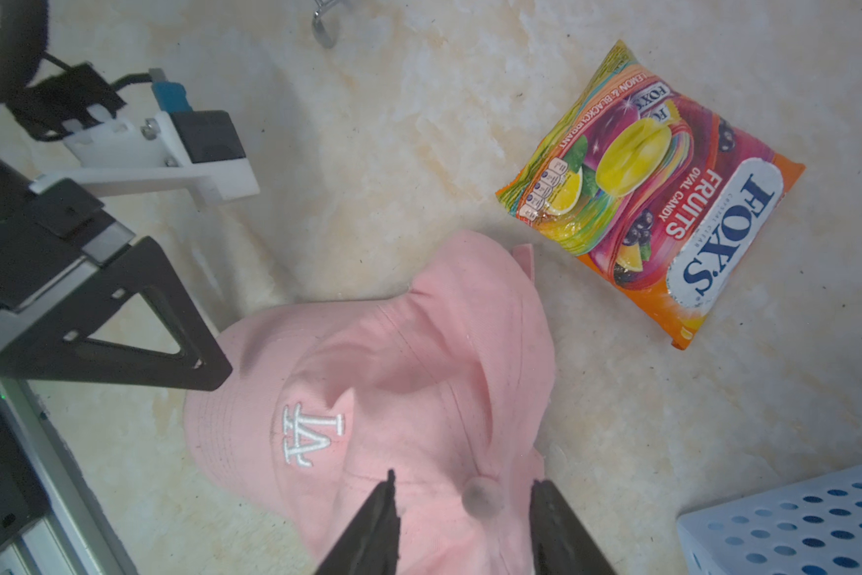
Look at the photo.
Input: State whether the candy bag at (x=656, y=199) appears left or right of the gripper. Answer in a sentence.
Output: Compared with the jaws, the candy bag at (x=656, y=199) is off to the right.
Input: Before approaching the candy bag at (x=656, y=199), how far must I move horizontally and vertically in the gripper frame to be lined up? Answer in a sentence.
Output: In the tool frame, pointing the fingers straight at the candy bag at (x=656, y=199) calls for a shift of 11.6 cm to the right and 4.8 cm up.
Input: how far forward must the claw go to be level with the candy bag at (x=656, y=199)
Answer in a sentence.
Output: Moving straight along its axis, the tool tip reaches the level of the candy bag at (x=656, y=199) after 14.7 cm.
